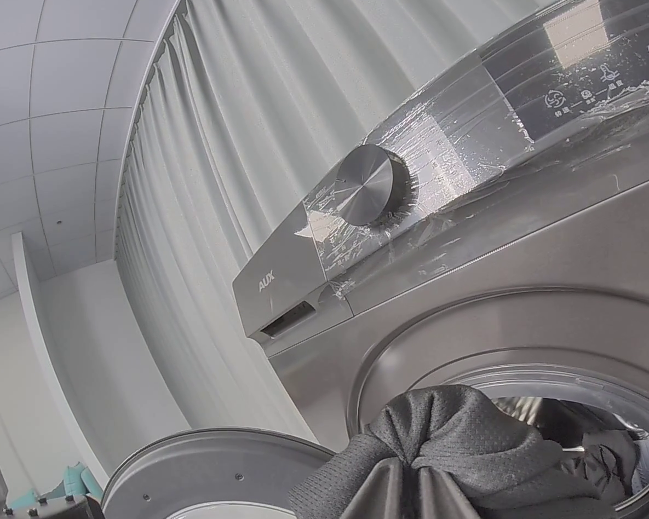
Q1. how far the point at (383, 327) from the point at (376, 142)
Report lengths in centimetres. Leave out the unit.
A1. 15.3

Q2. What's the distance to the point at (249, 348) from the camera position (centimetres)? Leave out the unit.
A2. 151.0

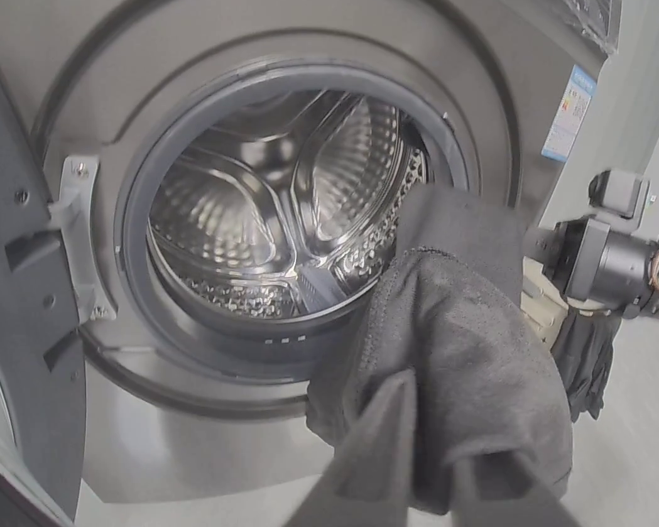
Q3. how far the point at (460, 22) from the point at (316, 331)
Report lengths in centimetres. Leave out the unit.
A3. 36.9

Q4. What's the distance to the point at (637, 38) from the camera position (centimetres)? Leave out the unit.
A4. 83.5

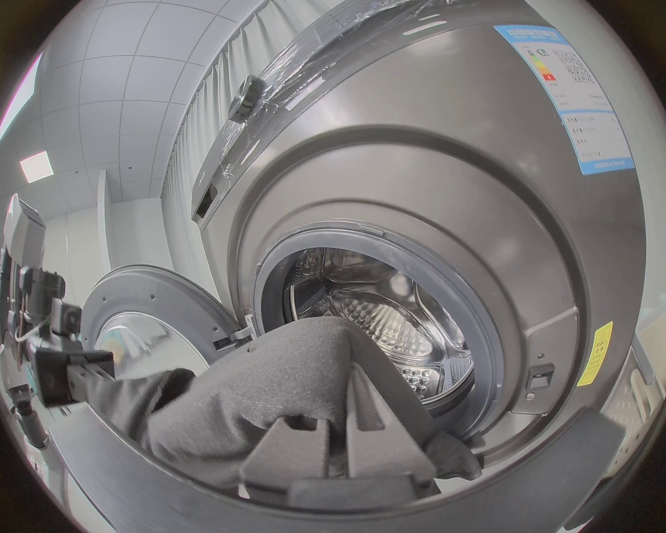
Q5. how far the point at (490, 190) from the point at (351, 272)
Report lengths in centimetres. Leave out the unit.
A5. 44.3

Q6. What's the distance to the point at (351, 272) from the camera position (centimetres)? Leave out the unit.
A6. 51.5

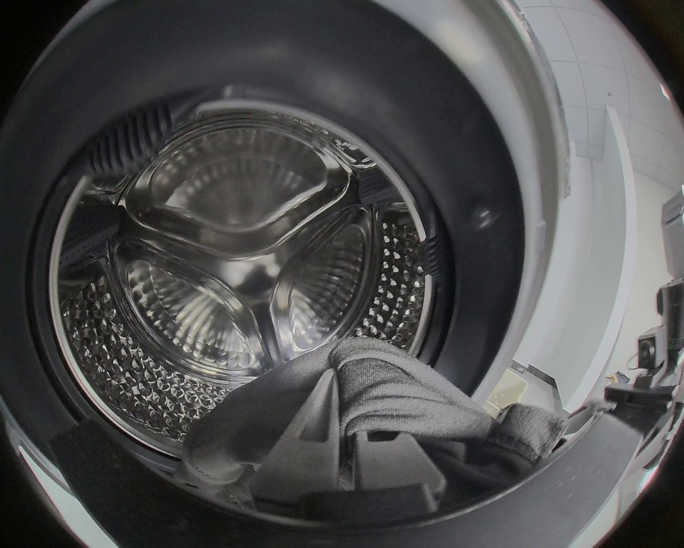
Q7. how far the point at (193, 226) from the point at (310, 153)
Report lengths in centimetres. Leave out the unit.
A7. 22.4

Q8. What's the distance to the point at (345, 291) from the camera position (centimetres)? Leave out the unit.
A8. 39.5

